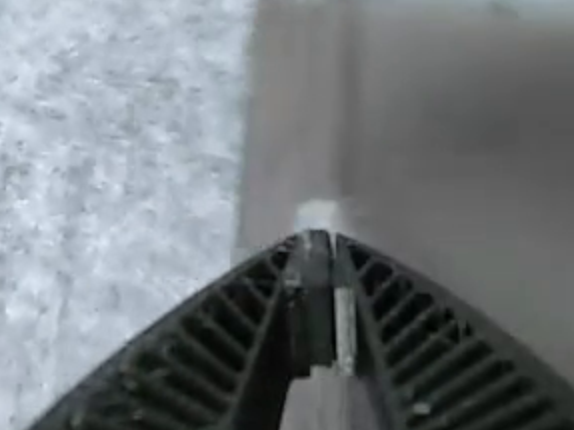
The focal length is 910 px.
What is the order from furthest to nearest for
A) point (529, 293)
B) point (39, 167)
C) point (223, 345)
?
point (39, 167), point (529, 293), point (223, 345)

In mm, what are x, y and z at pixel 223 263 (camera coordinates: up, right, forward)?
(-9, -12, 182)

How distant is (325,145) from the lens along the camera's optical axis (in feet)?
0.55

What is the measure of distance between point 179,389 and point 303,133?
0.254ft

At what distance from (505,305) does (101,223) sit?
0.261ft

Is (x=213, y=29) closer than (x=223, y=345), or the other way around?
(x=223, y=345)

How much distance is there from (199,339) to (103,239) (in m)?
0.08

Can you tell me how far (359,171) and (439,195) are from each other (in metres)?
0.01

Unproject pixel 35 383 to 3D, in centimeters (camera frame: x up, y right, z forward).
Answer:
(-3.3, -5.0, 19.1)

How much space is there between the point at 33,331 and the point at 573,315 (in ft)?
0.34

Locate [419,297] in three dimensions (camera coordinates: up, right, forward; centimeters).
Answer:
(-1.0, 1.6, 11.3)

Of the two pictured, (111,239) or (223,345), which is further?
(111,239)

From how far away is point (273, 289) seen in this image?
0.391ft

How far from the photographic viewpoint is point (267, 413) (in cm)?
11.1

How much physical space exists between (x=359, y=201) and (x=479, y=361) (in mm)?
64

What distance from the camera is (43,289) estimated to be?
0.610 ft

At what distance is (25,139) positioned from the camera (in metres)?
0.18

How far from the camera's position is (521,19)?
0.15m

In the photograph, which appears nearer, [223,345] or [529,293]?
[223,345]

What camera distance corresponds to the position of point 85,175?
7.06 inches

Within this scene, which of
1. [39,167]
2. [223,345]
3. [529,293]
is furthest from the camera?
[39,167]

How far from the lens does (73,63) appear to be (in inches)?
6.84

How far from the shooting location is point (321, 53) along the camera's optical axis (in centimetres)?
16.9
